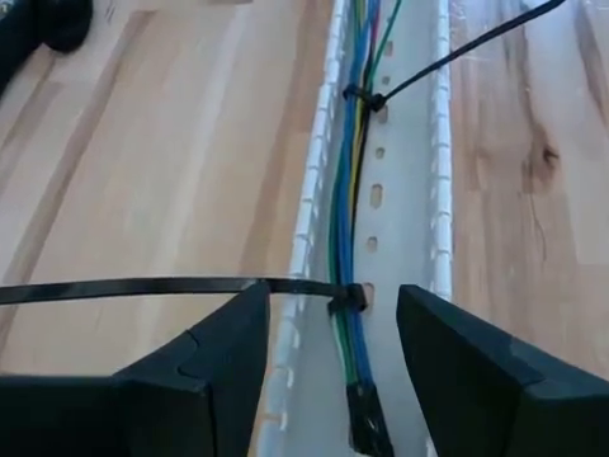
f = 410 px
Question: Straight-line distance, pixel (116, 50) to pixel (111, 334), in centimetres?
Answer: The estimated distance from pixel (111, 334) to pixel (116, 50) is 20.0 centimetres.

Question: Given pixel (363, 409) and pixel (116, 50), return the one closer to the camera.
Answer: For pixel (363, 409) versus pixel (116, 50), closer to the camera is pixel (363, 409).

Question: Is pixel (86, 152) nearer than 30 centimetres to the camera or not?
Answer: Yes.

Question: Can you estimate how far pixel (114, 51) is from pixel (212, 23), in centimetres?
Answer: Taking depth into account, pixel (212, 23) and pixel (114, 51) are 7.0 centimetres apart.

